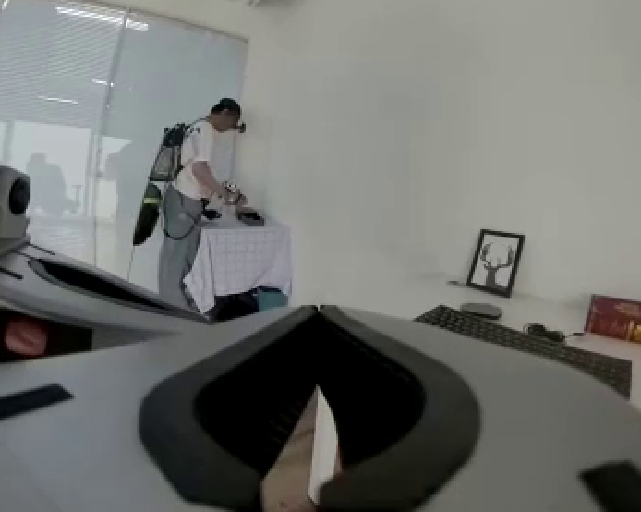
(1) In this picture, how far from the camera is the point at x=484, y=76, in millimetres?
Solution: Its depth is about 776 millimetres.
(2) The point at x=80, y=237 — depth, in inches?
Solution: I'd estimate 70.6 inches.
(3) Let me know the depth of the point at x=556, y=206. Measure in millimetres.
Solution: That's 692 millimetres.
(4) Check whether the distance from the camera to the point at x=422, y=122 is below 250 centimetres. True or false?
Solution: true
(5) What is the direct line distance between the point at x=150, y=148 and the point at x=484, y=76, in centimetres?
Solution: Around 226.5 centimetres.
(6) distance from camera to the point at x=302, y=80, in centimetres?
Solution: Roughly 177.0 centimetres.
